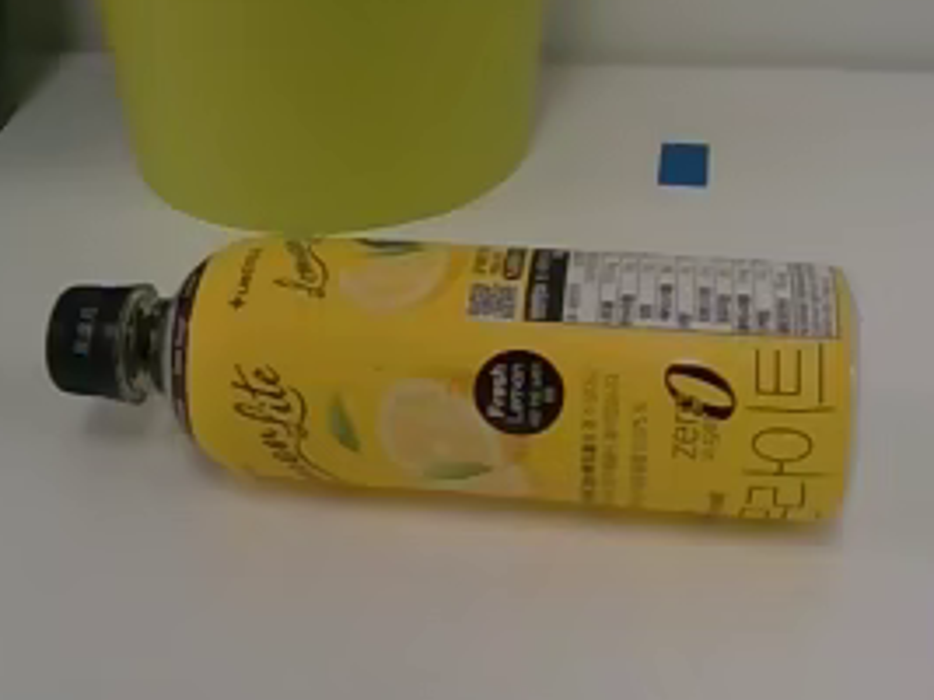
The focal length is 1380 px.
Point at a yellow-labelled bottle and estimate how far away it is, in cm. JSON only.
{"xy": [554, 376], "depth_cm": 32.2}
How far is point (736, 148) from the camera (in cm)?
54.7
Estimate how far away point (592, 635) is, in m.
0.32
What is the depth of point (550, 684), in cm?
30.4
